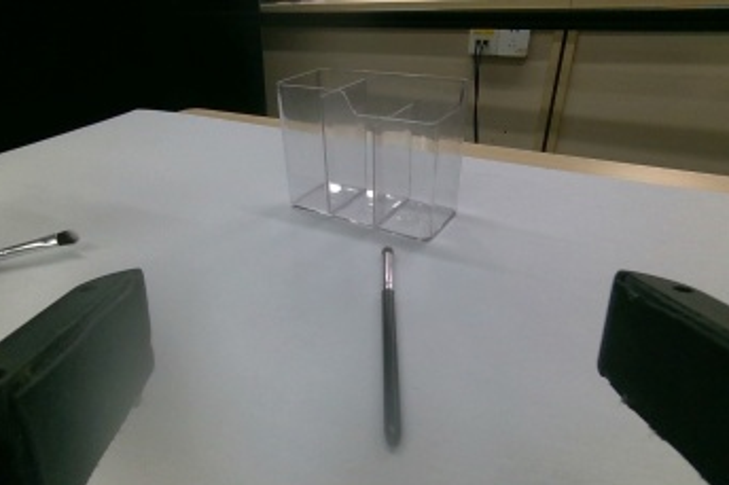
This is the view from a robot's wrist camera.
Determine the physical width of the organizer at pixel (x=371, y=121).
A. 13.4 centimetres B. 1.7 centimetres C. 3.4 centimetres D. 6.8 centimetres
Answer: A. 13.4 centimetres
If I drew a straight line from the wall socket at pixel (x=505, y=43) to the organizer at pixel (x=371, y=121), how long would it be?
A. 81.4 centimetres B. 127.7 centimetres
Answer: B. 127.7 centimetres
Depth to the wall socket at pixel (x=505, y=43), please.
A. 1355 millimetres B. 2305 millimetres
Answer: A. 1355 millimetres
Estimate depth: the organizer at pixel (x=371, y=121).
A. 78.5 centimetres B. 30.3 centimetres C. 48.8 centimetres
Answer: B. 30.3 centimetres
